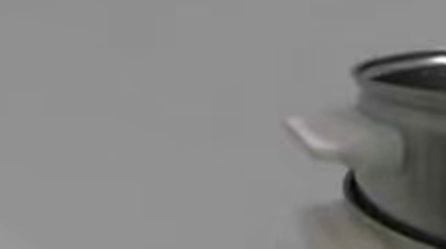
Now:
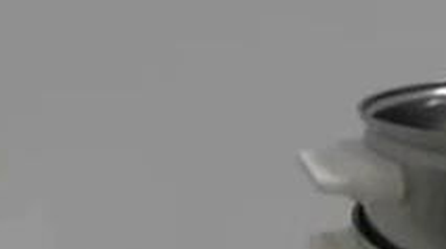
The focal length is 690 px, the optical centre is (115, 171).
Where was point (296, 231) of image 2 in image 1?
[279, 209]
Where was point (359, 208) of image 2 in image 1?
[350, 179]
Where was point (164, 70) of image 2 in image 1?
[144, 40]
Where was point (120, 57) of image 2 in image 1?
[98, 26]
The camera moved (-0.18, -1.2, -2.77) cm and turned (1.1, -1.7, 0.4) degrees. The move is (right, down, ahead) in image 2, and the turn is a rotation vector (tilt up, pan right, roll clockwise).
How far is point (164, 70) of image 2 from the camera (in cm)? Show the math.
Match in image 1: (144, 40)
Lens distortion: small
With the camera's turn undone = (144, 40) rotated by (-1.1, 1.7, -0.4) degrees = (164, 53)
Parallax in y = 53 - 70 = -17 px
Pixels from centre = 53 - 171 = -118 px
Depth = (focal length * move down - pixels from centre * move ahead) / parallax = (690 * (-1.2) - (-118) * (-2.77)) / (-17) = (-828 - 326.86) / (-17) = -1154.86 / (-17) = 67.9 cm
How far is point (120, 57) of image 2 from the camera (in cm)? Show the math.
Match in image 1: (98, 26)
Lens distortion: small
With the camera's turn undone = (98, 26) rotated by (-1.1, 1.7, -0.4) degrees = (118, 40)
Parallax in y = 40 - 57 = -17 px
Pixels from centre = 40 - 171 = -131 px
Depth = (focal length * move down - pixels from centre * move ahead) / parallax = (690 * (-1.2) - (-131) * (-2.77)) / (-17) = (-828 - 362.87) / (-17) = -1190.87 / (-17) = 70.1 cm
